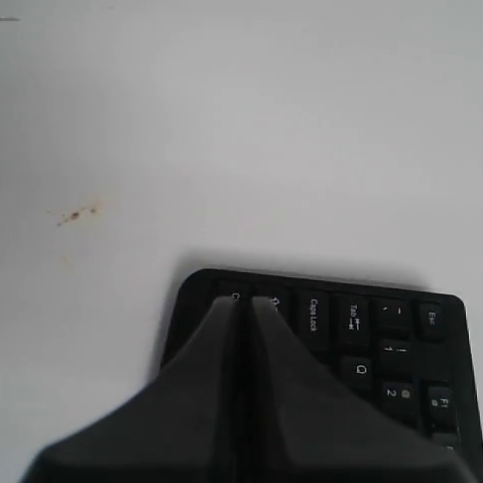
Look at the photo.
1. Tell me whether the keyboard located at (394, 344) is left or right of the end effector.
right
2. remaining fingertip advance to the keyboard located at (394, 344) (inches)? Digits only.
4
